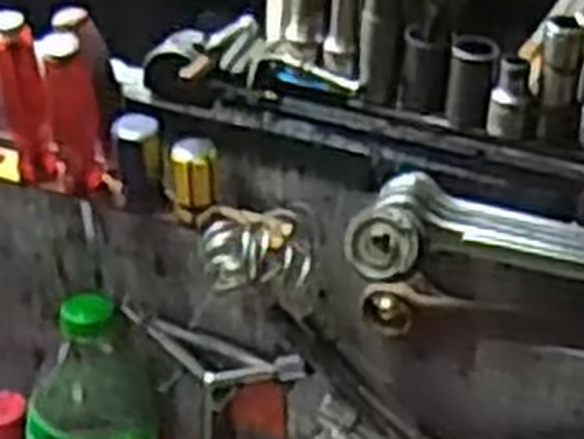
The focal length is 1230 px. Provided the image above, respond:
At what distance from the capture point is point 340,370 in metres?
0.69

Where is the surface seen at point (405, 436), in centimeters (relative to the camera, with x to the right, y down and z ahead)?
(6.3, 12.1, 68.3)

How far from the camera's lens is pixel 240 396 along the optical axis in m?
0.76

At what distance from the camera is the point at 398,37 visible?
61.3cm

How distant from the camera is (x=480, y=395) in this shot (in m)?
0.69

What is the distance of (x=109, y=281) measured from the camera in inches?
29.76

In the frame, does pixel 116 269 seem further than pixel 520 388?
Yes

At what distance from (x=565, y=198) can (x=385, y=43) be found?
120 millimetres

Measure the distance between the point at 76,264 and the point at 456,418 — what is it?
9.69 inches

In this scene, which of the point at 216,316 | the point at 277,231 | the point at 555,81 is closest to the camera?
the point at 555,81

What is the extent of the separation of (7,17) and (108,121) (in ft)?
0.24

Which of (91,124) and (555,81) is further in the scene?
(91,124)

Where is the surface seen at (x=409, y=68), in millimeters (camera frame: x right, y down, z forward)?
(59, -75, 615)

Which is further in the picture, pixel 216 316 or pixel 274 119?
pixel 216 316

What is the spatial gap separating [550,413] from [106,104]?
0.30 m

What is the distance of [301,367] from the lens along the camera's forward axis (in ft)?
2.31

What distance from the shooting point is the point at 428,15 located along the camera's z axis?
60.0 centimetres

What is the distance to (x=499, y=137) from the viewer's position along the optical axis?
1.991 ft

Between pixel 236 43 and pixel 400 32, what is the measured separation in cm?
9.8

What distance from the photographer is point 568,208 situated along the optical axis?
621mm

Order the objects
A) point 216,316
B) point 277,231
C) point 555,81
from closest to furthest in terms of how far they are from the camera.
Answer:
point 555,81 → point 277,231 → point 216,316

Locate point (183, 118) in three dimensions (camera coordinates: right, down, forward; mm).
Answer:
(-58, -55, 670)

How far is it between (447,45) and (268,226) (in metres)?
0.14
